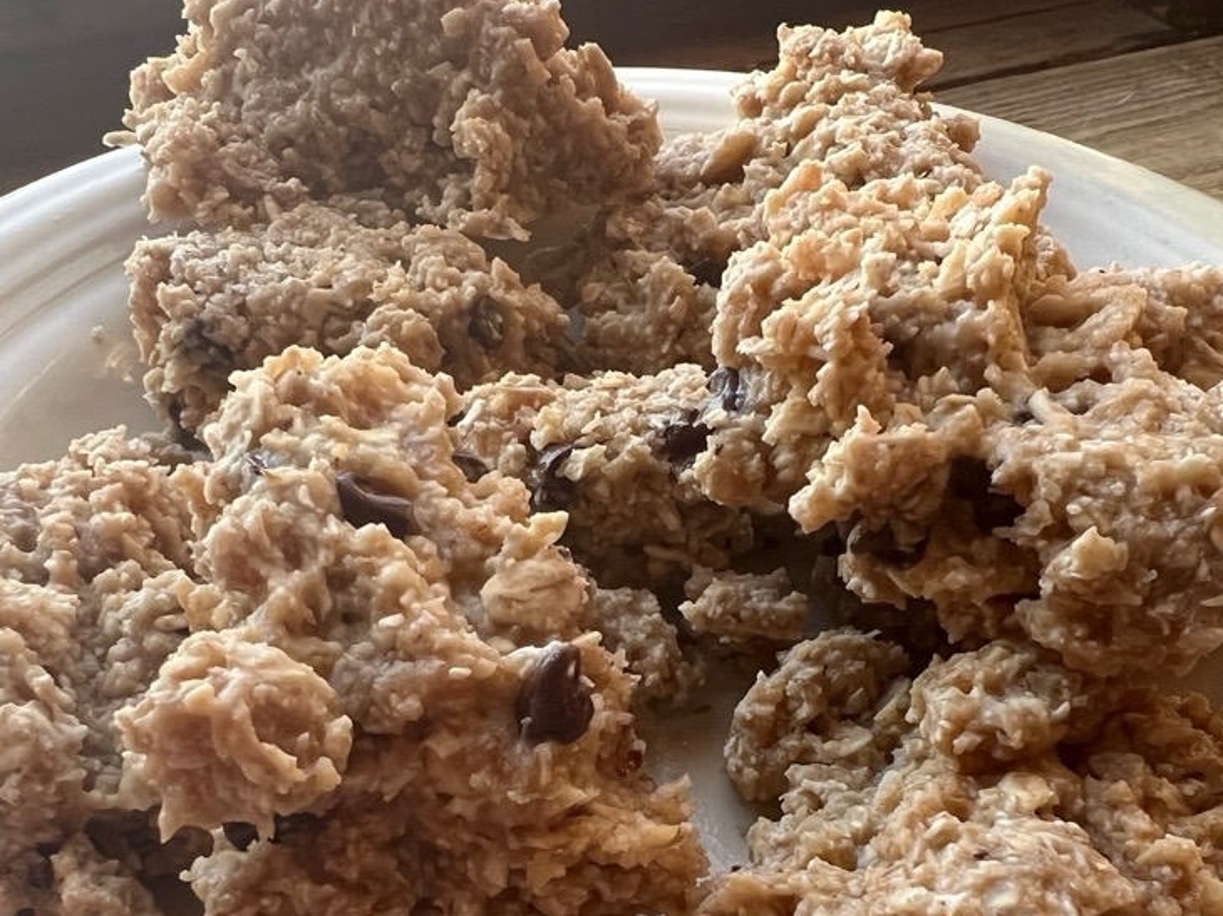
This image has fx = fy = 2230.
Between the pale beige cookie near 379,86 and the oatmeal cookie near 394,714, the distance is 111mm.
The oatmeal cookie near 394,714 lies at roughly 236mm from the camera.
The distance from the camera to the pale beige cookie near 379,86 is 310mm.
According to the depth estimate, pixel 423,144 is 313mm from the camera.
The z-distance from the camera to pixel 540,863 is 243mm.
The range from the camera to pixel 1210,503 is 240mm.
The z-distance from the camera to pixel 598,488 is 287mm.
